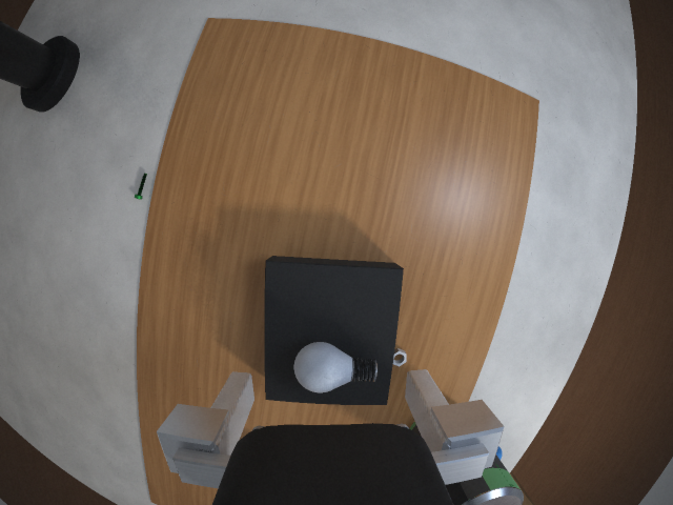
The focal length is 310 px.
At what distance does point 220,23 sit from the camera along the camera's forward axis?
8.66 inches

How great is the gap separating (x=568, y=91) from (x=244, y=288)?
0.37 m

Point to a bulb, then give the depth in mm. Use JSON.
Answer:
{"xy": [330, 367], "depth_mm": 189}

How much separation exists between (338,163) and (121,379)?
0.30 metres

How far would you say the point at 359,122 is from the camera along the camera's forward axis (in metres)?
0.23

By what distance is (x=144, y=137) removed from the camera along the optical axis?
231mm

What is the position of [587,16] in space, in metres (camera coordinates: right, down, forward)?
(0.316, -0.298, 0.224)

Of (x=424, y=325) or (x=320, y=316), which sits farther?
(x=424, y=325)

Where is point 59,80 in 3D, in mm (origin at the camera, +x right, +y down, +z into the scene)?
(-288, -179, 201)

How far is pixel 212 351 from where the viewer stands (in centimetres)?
25.1

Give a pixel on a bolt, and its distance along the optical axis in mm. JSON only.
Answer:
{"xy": [141, 187], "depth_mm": 232}

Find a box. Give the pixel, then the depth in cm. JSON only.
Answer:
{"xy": [332, 317], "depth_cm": 21.9}

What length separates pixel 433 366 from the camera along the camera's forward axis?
0.847 ft

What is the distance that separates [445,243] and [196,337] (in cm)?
22.6

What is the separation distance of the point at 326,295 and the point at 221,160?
13.6 cm

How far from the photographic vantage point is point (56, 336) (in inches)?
9.77

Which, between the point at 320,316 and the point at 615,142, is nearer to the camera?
the point at 320,316

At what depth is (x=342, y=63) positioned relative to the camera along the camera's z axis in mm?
229

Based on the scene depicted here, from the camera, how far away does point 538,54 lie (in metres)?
0.23

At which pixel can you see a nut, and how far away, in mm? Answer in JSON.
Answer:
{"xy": [403, 358], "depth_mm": 252}
